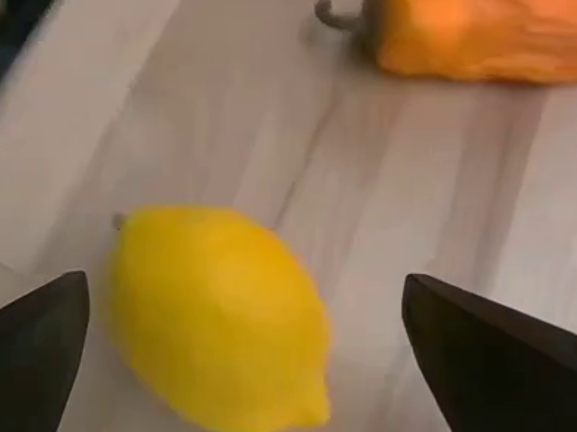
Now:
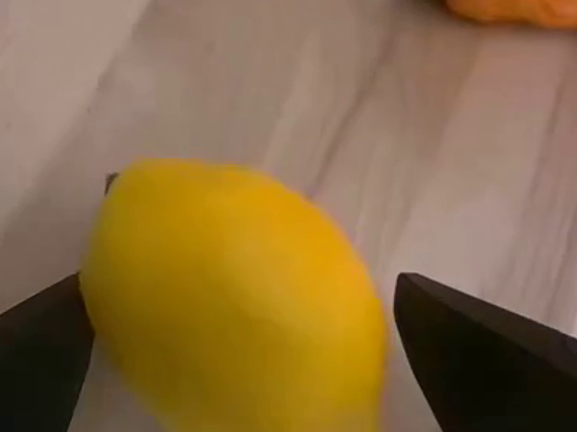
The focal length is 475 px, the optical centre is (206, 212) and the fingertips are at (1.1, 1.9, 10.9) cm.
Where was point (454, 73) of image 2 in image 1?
[387, 119]
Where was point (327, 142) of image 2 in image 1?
[288, 179]
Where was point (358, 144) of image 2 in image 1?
[312, 179]
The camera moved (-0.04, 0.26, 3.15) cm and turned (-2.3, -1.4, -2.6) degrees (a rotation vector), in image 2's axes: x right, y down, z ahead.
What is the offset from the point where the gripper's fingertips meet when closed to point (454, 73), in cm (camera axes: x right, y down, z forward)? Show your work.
Same point in image 1: (387, 119)
Lens distortion: small
Without the rotation = (387, 119) rotated by (2.3, 1.4, 2.6) degrees = (407, 107)
Disparity in x = 407 - 454 = -47 px
Pixels from centre = 407 - 206 = 201 px
Depth = (focal length * move right - pixels from centre * move ahead) / disparity = (475 * (-0.04) - 201 * 3.15) / (-47) = (-19 - 633.15) / (-47) = -652.15 / (-47) = 13.9 cm
Right of the camera = (x - centre x) * depth / focal length = (454 - 206) * 13.9 / 475 = 7.3 cm
Down from the camera = (y - centre y) * depth / focal length = (73 - 212) * 13.9 / 475 = -4.1 cm
Offset = (right, down, depth) - fingertips = (7.3, -4.1, 13.9) - (1.1, 1.9, 10.9) = (6.2, -6.0, 3.0) cm
Between the fingers? no
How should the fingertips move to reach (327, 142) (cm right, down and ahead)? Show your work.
Same point in image 1: (288, 179)
Lens distortion: small
Without the rotation = (288, 179) rotated by (2.3, 1.4, 2.6) degrees = (302, 164)
Disparity in x = 302 - 327 = -25 px
Pixels from centre = 302 - 206 = 96 px
Depth = (focal length * move right - pixels from centre * move ahead) / disparity = (475 * (-0.04) - 96 * 3.15) / (-25) = (-19 - 302.4) / (-25) = -321.4 / (-25) = 12.9 cm
Right of the camera = (x - centre x) * depth / focal length = (327 - 206) * 12.9 / 475 = 3.3 cm
Down from the camera = (y - centre y) * depth / focal length = (142 - 212) * 12.9 / 475 = -1.9 cm
Offset = (right, down, depth) - fingertips = (3.3, -1.9, 12.9) - (1.1, 1.9, 10.9) = (2.2, -3.8, 2.0) cm
Between the fingers? no
